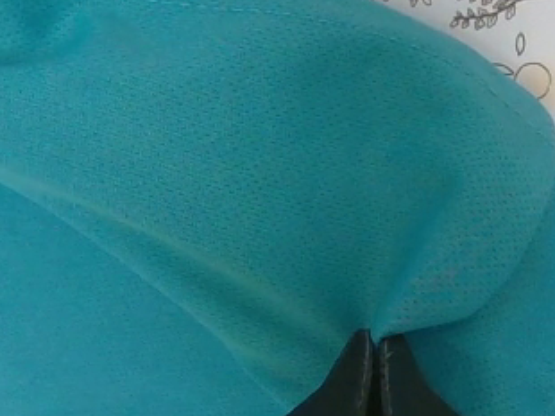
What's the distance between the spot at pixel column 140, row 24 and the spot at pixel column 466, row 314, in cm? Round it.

10 centimetres

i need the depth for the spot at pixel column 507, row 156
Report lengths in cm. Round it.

15 centimetres

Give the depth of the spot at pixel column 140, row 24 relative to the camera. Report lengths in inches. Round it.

7 inches

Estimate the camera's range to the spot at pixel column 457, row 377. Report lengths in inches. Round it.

6 inches

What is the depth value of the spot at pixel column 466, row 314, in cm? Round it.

15 centimetres

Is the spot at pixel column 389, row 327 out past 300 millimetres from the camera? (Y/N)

N

